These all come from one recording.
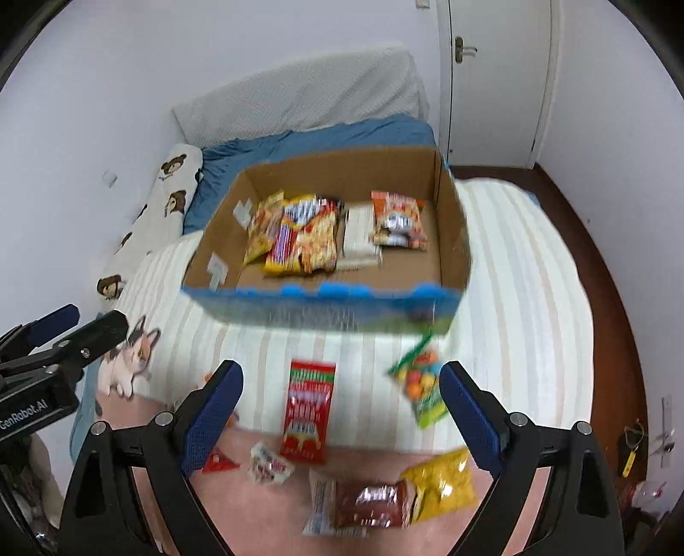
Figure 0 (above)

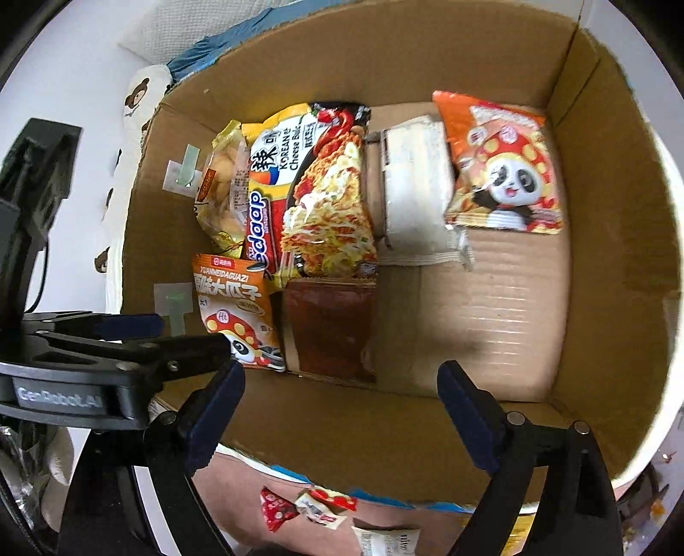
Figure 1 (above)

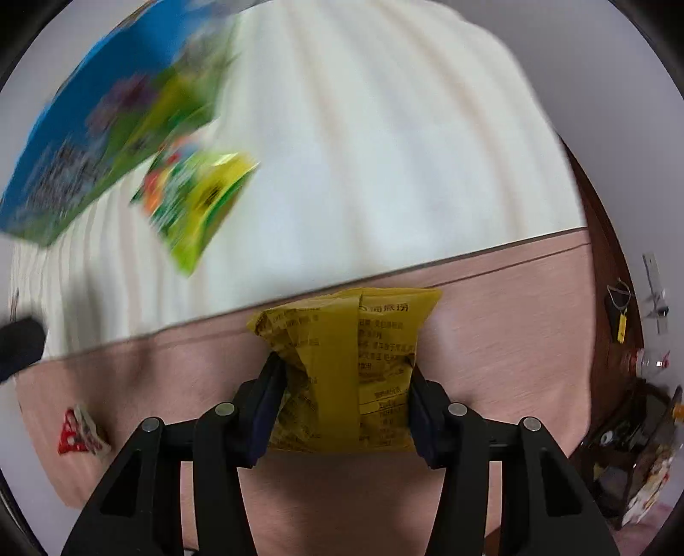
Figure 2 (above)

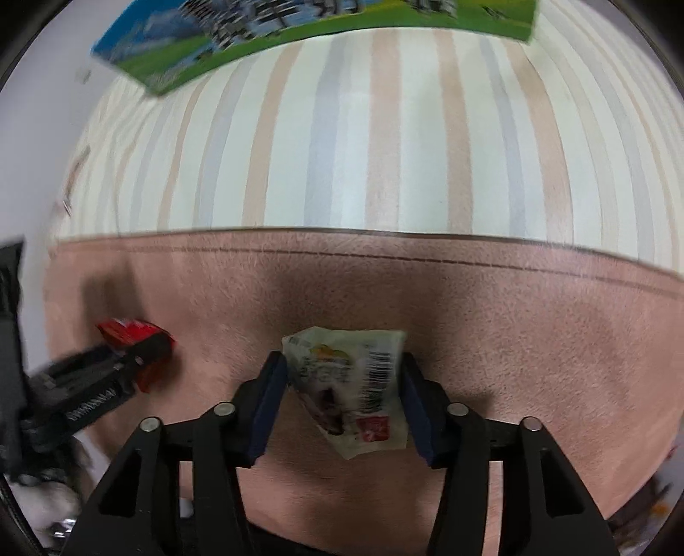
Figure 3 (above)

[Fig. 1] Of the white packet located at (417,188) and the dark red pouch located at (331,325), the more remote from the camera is the dark red pouch.
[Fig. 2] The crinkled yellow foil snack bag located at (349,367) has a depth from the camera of 8 centimetres.
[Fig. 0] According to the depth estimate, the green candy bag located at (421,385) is 26 centimetres from the camera.
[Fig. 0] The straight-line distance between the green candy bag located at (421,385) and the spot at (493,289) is 16 centimetres.
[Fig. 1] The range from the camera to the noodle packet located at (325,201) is 17 centimetres.
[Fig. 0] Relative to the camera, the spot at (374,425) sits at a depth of 26 centimetres.
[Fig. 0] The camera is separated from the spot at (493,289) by 30 centimetres.
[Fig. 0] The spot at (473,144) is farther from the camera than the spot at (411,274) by 86 centimetres.
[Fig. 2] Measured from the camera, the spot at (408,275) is 13 centimetres away.
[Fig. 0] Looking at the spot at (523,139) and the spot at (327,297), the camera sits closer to the spot at (327,297).
